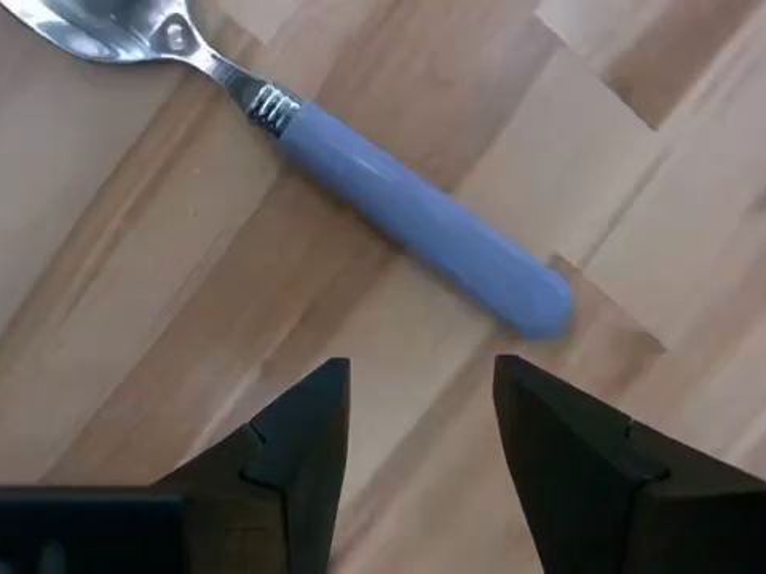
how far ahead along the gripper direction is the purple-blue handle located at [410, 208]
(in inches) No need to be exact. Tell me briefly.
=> About 1 inch, forward only.
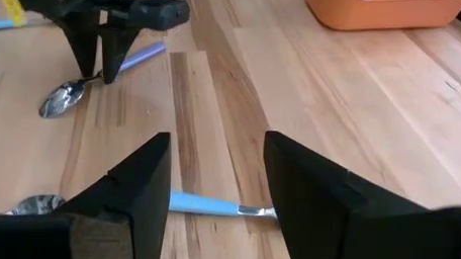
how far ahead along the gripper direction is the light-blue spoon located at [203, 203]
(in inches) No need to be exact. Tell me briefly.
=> About 4 inches, forward only.
